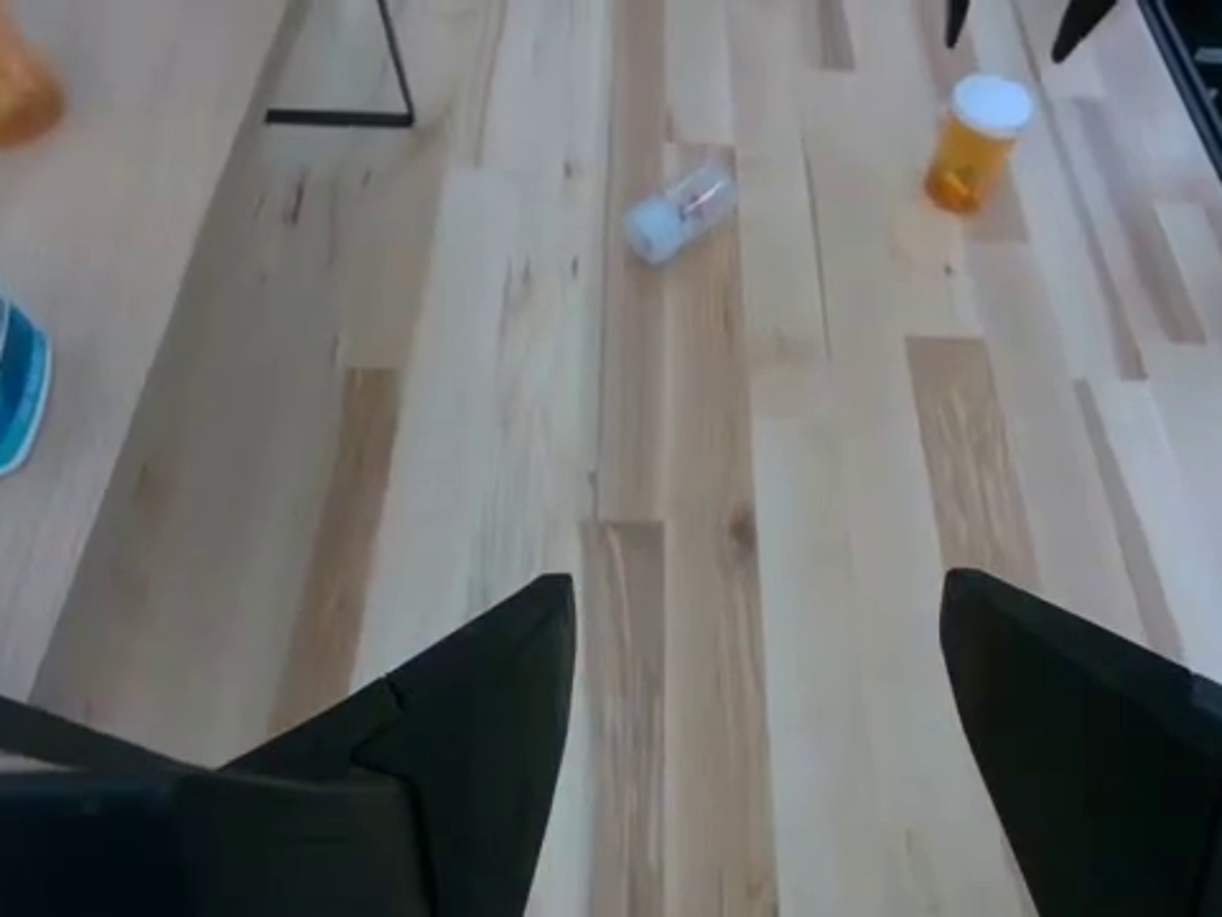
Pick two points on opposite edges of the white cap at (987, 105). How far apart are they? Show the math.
True size ≈ 4.5 cm
Opposite edges: (953, 105), (1032, 105)
Size in pixels = 1032 - 953 = 79 px
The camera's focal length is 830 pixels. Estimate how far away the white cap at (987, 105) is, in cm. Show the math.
Depth = focal length * true size / size in pixels = 830 * 4.5 / 79 = 47.3 cm
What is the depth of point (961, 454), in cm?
42.0
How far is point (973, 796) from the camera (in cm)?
34.0
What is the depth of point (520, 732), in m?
0.082
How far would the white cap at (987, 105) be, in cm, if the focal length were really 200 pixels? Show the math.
Depth = focal length * true size / size in pixels = 200 * 4.5 / 79 = 11.4 cm
